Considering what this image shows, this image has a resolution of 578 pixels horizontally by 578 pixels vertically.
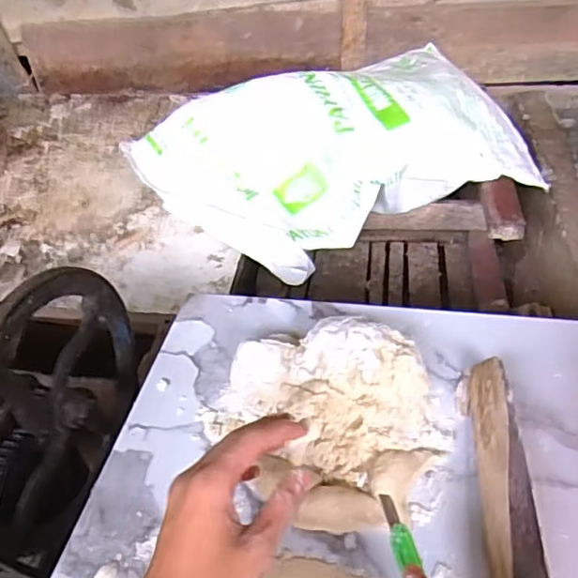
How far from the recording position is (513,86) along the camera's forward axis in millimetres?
1495

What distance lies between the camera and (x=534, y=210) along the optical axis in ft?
3.865

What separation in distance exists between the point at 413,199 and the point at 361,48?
0.587 m

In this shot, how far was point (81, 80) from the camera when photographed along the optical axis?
1.538 metres

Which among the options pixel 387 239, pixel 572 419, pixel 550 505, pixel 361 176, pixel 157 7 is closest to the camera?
pixel 550 505

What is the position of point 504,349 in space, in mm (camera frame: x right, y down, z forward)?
(198, 56, 540)

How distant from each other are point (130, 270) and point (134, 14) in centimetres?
78.7

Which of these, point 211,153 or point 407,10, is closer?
point 211,153

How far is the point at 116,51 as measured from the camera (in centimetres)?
149.1

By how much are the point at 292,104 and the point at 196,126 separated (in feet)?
0.579

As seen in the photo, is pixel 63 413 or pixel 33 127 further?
pixel 33 127

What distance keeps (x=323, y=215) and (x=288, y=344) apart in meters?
0.498

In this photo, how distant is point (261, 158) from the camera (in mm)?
1030

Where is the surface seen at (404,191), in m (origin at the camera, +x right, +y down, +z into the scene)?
(0.202, -0.169, 1.022)

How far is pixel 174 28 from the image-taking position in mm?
1447

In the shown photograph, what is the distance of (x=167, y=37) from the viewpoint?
4.779ft

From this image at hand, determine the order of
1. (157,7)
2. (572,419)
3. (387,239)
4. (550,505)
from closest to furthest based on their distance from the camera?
(550,505) → (572,419) → (387,239) → (157,7)

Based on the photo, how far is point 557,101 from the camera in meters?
1.445

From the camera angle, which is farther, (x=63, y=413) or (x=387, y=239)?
(x=387, y=239)

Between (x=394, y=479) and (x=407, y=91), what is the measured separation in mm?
751

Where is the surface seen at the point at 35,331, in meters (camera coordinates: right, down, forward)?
(-0.353, 0.059, 0.817)

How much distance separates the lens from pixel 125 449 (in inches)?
19.76

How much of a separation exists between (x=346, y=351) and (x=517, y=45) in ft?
4.120
